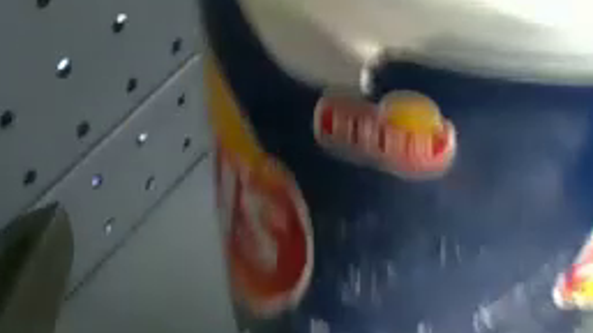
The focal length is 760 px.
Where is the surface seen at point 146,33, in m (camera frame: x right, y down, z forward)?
(-0.049, -0.042, 0.256)

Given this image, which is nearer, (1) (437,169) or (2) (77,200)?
(1) (437,169)

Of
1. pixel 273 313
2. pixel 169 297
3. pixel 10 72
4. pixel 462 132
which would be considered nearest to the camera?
pixel 462 132

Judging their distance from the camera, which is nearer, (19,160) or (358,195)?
(358,195)

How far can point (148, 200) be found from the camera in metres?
0.292

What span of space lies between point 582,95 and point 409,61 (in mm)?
18

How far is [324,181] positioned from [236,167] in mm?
17

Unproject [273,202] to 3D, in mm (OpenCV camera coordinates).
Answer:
(-3, 5, 100)

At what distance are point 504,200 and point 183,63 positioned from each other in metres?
0.208

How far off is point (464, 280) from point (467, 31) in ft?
0.125

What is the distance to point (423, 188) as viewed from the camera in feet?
0.282

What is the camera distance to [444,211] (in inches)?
3.47

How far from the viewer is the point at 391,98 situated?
0.079 meters

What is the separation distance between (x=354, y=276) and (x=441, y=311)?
13mm

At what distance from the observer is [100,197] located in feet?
0.867

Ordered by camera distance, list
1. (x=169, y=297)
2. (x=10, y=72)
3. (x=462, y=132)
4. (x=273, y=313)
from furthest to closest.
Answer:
(x=169, y=297)
(x=10, y=72)
(x=273, y=313)
(x=462, y=132)

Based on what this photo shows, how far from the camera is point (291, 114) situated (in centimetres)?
8.8

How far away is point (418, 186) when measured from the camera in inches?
3.40

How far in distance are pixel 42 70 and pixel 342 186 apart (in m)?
0.155

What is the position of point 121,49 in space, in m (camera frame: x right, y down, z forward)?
(-0.055, -0.036, 0.247)

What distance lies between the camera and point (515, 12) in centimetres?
6.9

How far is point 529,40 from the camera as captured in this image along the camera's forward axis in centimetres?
7.1

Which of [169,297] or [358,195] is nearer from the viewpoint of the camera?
[358,195]
